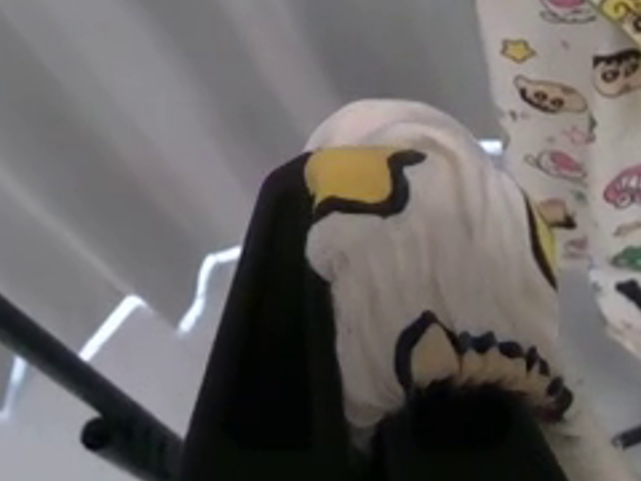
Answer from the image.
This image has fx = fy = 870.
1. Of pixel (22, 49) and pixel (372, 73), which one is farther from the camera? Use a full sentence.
In terms of distance to the camera, between pixel (372, 73) and pixel (22, 49) the larger belongs to pixel (372, 73).
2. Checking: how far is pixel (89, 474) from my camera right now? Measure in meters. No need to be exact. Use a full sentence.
The photo places pixel (89, 474) at a depth of 1.4 metres.
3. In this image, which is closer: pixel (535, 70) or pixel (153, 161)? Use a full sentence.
Between pixel (535, 70) and pixel (153, 161), the one more in the foreground is pixel (535, 70).
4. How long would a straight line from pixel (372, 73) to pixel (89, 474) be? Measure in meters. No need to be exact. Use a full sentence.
The distance of pixel (372, 73) from pixel (89, 474) is about 0.8 metres.
